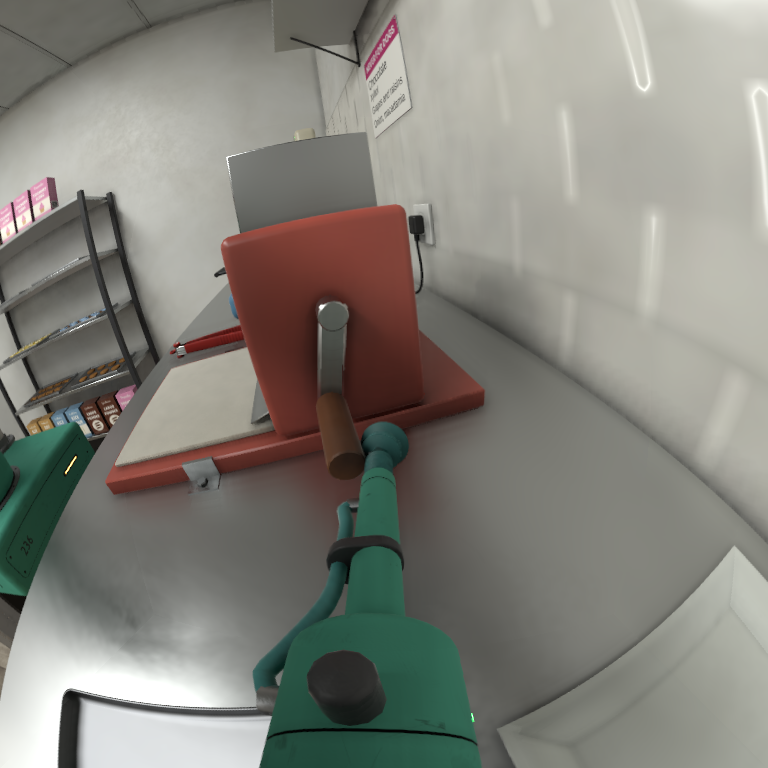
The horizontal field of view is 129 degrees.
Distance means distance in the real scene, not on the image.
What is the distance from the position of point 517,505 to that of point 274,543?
175 millimetres

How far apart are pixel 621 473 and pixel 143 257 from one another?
2.17m

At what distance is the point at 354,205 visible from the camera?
0.861ft

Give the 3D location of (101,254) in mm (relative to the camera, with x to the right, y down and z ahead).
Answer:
(-1450, -665, 1231)

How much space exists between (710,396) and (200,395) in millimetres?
514

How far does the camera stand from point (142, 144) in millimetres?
1203

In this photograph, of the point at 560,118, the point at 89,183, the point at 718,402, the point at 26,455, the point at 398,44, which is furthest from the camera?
the point at 89,183

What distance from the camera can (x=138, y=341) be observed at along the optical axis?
1.70m

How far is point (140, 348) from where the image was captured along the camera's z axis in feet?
5.67

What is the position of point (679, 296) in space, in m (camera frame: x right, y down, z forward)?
(0.228, -0.068, 0.187)

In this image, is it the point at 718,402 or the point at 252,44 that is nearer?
the point at 718,402

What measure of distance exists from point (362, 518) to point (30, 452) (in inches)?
23.74

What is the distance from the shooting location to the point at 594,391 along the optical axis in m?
0.32

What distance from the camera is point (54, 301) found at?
1.39 m

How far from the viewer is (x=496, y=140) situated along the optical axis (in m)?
0.34

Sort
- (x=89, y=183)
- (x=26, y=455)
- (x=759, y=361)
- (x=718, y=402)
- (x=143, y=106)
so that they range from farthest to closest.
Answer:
(x=89, y=183)
(x=143, y=106)
(x=26, y=455)
(x=718, y=402)
(x=759, y=361)

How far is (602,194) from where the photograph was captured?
0.747 feet

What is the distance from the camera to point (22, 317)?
1.32 m

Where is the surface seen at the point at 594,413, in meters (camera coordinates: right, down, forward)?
(0.206, 0.029, 0.289)

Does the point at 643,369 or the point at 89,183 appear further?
the point at 89,183

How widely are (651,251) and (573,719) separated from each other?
31.2 cm

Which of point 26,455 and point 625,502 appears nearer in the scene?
point 625,502

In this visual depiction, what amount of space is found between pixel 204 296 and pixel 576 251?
1.92m
